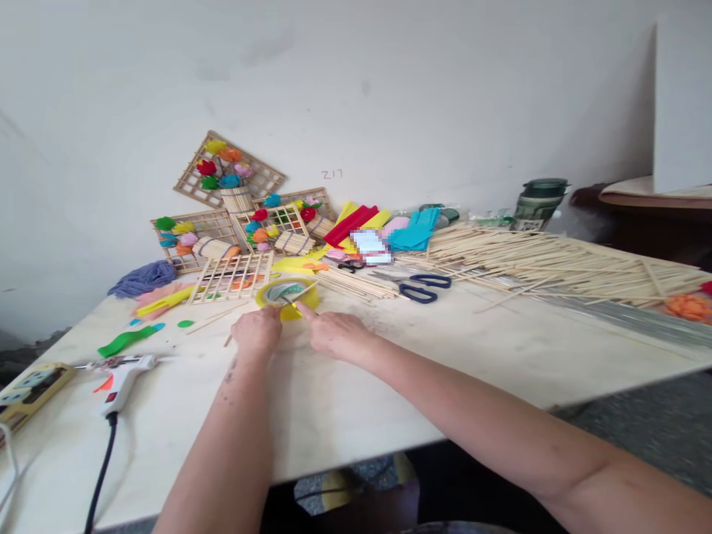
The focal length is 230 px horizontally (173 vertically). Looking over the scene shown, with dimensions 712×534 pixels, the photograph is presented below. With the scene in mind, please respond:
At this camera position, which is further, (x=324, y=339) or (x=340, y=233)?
(x=340, y=233)

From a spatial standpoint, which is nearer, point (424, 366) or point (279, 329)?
point (424, 366)

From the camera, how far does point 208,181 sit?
552mm

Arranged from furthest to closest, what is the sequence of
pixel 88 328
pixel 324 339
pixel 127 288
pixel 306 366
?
pixel 127 288
pixel 88 328
pixel 306 366
pixel 324 339

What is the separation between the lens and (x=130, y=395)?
0.958ft

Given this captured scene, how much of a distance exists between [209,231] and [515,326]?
77.0 centimetres

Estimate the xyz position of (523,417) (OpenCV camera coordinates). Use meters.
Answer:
(0.142, 0.174, 0.233)

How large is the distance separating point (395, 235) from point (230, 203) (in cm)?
48.8

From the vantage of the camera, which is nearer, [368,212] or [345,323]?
[345,323]

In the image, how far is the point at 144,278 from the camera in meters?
0.571

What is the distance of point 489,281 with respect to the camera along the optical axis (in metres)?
0.501

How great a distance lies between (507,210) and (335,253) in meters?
0.552

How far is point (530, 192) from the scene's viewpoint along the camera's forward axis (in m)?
0.642

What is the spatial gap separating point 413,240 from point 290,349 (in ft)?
1.567

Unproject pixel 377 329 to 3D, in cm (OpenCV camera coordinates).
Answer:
(3.2, 13.7, 40.1)

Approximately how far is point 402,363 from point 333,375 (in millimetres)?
120

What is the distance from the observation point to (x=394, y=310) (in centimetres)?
44.2

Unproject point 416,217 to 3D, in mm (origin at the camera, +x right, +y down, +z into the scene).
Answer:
(184, -212, 779)

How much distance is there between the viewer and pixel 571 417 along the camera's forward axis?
3.164 feet

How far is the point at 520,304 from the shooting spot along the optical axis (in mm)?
448

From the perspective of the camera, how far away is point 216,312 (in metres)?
0.454

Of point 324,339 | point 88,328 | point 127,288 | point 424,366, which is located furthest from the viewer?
point 127,288

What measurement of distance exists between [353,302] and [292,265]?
244mm
